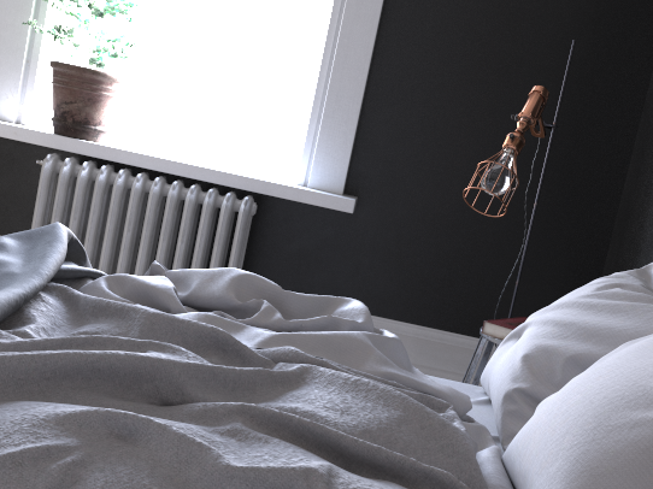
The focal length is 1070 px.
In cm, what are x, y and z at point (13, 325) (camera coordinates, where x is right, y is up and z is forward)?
(-67, -18, 235)

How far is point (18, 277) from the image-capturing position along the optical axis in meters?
2.50

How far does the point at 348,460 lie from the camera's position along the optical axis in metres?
1.85

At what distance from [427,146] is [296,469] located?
3.95 meters

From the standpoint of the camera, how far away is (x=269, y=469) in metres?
1.62

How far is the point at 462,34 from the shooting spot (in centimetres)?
538

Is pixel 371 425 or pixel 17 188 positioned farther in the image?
pixel 17 188

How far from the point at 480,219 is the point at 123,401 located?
12.2ft

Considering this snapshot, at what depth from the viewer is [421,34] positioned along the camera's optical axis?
5390 mm

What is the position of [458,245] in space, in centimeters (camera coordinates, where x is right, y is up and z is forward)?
(68, 0, 548)

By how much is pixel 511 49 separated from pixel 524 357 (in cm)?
313

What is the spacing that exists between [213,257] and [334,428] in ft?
10.8

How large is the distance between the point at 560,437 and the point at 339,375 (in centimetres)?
51

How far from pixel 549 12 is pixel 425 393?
341 cm

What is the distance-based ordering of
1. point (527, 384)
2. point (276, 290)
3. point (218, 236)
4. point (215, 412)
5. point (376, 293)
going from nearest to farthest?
1. point (215, 412)
2. point (527, 384)
3. point (276, 290)
4. point (218, 236)
5. point (376, 293)

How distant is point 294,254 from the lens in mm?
5540

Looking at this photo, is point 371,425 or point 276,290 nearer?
point 371,425

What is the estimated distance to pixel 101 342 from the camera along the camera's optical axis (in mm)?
2202

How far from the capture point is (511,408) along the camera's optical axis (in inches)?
96.5

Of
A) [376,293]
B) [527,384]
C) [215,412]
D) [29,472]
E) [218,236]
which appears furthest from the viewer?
[376,293]

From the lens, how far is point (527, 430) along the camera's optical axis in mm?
2026

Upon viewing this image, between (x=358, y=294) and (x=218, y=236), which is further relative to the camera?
(x=358, y=294)

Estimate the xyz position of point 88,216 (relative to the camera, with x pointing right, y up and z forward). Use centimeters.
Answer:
(-117, 14, 539)
